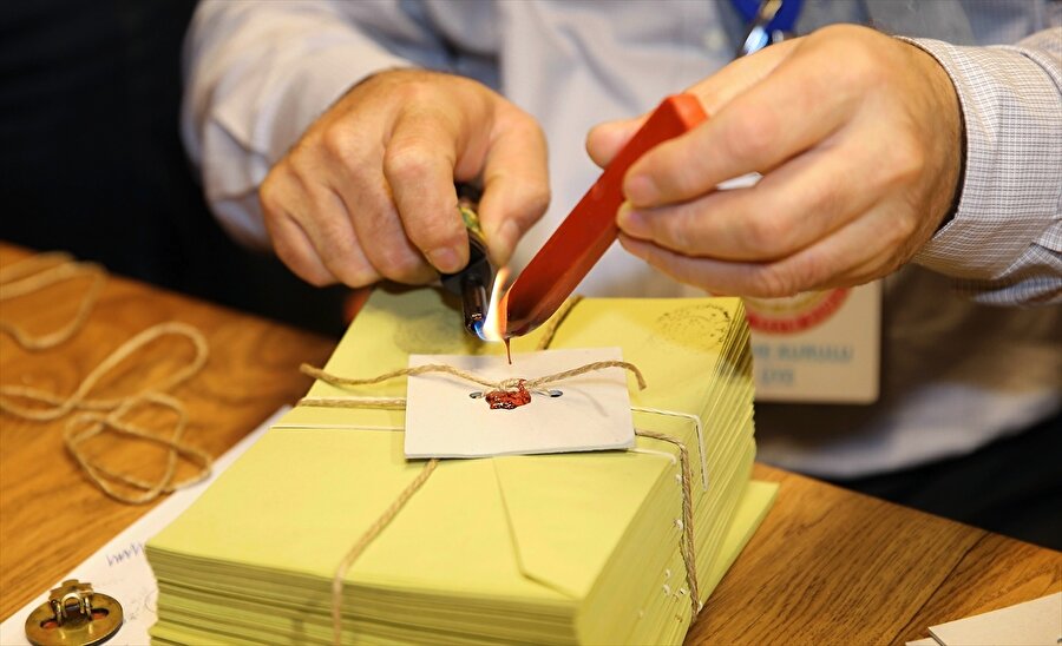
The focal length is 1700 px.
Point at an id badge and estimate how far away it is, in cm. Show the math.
Location: (818, 345)
Edges: (753, 356), (880, 335)
Size in the image = √((880 - 753)² + (356 - 335)²) = 129 px
Real size ≈ 6.4 cm
Depth = focal length × real size / size in the image = 1700 × 6.4 / 129 = 84.3 cm
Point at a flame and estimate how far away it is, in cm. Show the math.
Location: (496, 309)
Edges: (490, 340), (503, 267)
Size in the image = √((503 - 490)² + (340 - 267)²) = 74 px
Real size ≈ 2.8 cm
Depth = focal length × real size / size in the image = 1700 × 2.8 / 74 = 64.3 cm
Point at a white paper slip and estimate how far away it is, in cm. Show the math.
Location: (526, 423)
Edges: (406, 412), (628, 402)
Size in the image = √((628 - 406)² + (412 - 402)²) = 222 px
Real size ≈ 7.7 cm
Depth = focal length × real size / size in the image = 1700 × 7.7 / 222 = 59.0 cm
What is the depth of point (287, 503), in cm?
56.2
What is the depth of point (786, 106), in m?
0.527
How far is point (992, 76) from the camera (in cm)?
61.5
